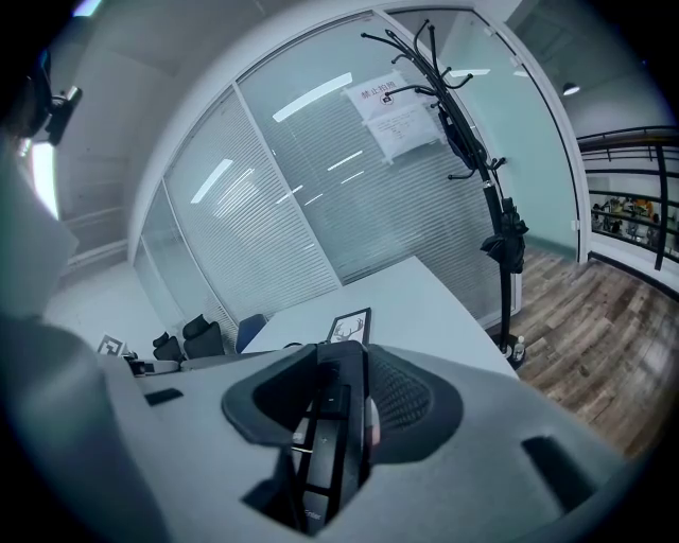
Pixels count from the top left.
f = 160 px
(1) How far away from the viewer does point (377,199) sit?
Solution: roughly 74.4 cm
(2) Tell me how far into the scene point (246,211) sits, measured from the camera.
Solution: roughly 88.0 cm
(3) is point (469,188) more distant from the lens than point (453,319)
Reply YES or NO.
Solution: YES
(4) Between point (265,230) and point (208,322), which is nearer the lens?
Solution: point (265,230)
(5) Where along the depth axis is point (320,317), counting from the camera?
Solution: roughly 68.1 cm
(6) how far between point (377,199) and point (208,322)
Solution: roughly 192.9 cm
